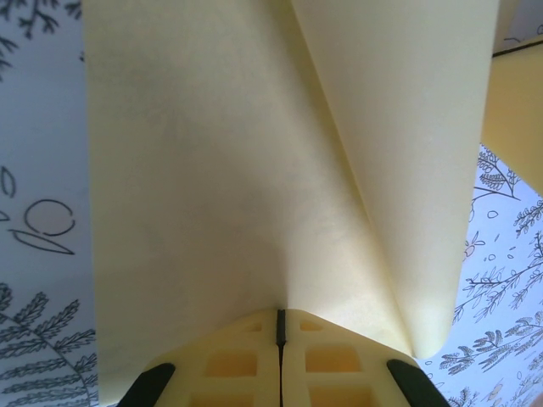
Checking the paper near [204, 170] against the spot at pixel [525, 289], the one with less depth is the paper near [204, 170].
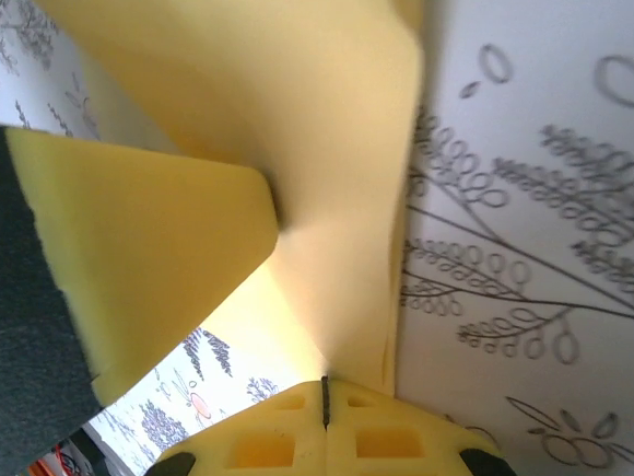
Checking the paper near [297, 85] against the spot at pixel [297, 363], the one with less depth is the paper near [297, 85].
